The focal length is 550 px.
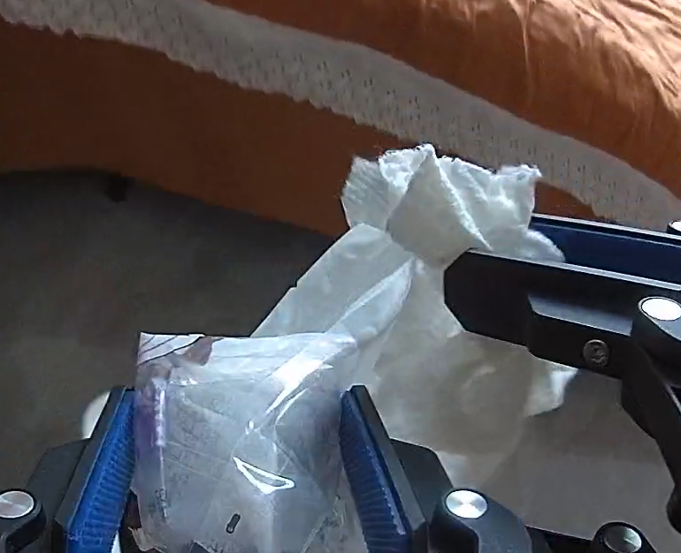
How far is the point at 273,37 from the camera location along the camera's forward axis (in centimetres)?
44.9

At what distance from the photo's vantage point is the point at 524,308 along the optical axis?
10.1 centimetres

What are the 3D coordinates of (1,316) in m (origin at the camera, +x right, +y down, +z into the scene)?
(-0.442, 0.055, 0.615)

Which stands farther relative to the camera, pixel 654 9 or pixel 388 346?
pixel 654 9

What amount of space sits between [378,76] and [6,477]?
610 millimetres

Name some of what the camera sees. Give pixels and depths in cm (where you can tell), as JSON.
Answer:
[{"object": "crumpled clear plastic bag", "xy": [244, 478]}, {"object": "towel", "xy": [421, 292], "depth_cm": 12.9}]

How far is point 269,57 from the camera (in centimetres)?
46.8

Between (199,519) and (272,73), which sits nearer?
(199,519)

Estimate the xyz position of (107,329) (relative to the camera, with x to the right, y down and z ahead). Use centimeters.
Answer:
(-30.7, 7.1, 67.4)

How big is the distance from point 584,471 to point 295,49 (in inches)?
32.26

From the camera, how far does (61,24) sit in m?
0.416

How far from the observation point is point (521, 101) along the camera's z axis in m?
0.497

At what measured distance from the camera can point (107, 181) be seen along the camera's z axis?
0.769 metres

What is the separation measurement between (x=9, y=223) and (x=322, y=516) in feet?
2.465

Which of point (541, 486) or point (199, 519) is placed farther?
point (541, 486)

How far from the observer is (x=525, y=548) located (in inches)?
2.72

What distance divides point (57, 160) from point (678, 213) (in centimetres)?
77.8

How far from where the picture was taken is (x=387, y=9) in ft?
1.433
